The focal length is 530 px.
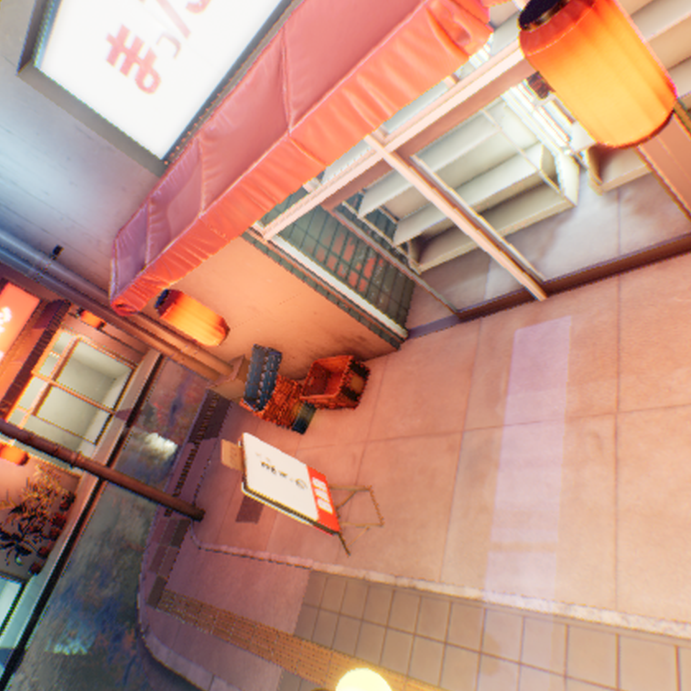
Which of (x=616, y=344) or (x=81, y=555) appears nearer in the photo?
(x=616, y=344)

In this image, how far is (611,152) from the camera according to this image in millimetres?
6130

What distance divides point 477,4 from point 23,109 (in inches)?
183

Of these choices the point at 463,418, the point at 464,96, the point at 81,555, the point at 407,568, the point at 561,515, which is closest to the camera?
the point at 464,96

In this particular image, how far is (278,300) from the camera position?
22.8 ft

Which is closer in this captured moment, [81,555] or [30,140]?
[30,140]

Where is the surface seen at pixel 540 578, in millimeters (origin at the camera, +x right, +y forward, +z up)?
(1490, 4397, -1815)

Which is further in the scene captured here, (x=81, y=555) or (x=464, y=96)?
(x=81, y=555)

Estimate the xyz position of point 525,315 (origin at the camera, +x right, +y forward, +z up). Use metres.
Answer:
(1.90, 5.96, 0.34)

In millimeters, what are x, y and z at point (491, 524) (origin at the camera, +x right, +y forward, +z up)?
(1264, 4953, -1588)

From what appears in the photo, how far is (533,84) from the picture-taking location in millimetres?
5218

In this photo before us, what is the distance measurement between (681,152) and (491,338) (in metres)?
2.57

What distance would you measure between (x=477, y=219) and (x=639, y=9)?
2.21m

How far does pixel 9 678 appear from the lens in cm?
1268

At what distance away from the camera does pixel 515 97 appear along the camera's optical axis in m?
5.89

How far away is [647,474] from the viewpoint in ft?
13.9

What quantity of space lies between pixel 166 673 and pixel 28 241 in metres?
6.79

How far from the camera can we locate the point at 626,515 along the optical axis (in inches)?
165

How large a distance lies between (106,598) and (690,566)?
10.9 m

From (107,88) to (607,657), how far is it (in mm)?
6209

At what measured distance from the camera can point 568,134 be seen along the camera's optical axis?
6136 mm

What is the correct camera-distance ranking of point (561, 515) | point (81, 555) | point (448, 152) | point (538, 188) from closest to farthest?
point (561, 515), point (448, 152), point (538, 188), point (81, 555)

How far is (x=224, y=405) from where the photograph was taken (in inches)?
427
